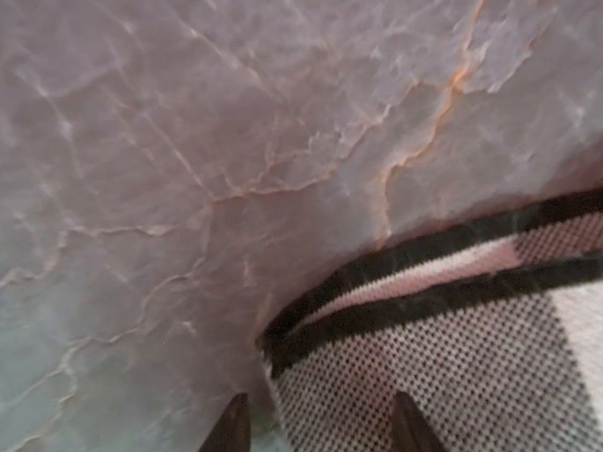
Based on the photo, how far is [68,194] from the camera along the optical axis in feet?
0.340

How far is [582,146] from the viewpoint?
109mm

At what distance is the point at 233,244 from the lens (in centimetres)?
10.5

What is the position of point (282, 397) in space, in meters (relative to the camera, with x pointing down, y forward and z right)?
(0.043, 0.100, -0.005)

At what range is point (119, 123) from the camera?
4.12 inches

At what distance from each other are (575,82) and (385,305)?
0.091 meters

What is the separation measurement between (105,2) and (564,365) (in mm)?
158

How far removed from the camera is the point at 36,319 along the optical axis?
102 mm

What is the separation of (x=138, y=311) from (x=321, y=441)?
0.194 feet

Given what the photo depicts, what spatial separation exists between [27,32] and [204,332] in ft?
0.309

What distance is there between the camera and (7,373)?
0.101 m

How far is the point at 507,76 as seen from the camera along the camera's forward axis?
0.359 feet

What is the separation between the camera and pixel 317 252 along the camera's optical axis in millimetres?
106

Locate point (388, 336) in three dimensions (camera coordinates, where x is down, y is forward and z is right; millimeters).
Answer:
(27, 96, 24)

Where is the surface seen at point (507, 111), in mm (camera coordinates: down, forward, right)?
(-34, 109, 65)

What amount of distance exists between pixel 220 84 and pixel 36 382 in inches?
3.60

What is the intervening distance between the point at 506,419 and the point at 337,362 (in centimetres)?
4.5

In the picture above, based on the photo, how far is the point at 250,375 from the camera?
0.340 feet
